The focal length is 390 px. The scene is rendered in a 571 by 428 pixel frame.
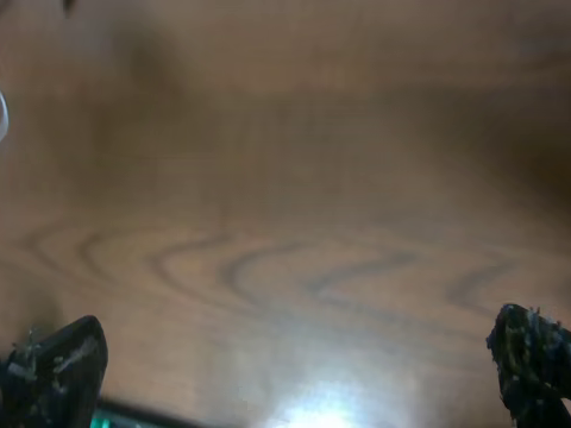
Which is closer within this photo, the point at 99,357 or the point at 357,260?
the point at 99,357

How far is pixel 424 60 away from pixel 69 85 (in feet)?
1.61

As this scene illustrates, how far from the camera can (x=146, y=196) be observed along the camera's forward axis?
48.4cm

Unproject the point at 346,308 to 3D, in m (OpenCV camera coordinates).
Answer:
(0.061, 0.094, 0.386)

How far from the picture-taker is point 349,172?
41.4 cm

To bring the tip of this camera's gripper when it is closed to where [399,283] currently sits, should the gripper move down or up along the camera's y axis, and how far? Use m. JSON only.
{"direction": "down", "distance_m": 0.034}

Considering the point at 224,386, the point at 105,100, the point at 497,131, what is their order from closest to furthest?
the point at 497,131
the point at 224,386
the point at 105,100

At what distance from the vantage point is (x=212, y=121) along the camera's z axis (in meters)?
0.48

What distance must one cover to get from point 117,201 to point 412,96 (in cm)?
37.7

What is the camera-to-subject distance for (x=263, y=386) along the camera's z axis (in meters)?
0.39

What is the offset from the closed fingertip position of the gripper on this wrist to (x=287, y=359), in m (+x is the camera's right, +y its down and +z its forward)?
(0.001, 0.113, 0.297)

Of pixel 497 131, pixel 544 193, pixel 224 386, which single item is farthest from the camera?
pixel 224 386

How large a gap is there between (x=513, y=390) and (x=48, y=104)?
2.170ft

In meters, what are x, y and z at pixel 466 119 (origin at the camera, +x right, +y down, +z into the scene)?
(0.185, -0.096, 0.390)

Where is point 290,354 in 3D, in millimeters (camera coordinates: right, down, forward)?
(6, 143, 392)

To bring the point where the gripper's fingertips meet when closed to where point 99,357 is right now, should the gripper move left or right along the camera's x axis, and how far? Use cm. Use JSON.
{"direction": "left", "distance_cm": 4.7}

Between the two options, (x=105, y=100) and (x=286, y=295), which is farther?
(x=105, y=100)

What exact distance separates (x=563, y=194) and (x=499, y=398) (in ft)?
1.13

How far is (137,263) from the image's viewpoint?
0.47 metres

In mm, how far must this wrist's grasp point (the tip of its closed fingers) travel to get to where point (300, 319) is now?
311

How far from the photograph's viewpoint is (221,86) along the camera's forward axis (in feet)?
1.59

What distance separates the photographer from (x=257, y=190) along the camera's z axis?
44.1 cm

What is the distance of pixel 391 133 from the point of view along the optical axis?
0.41 m

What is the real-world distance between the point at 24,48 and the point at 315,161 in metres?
0.53

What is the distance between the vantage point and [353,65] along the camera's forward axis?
43.9 cm

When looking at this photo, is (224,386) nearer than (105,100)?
Yes
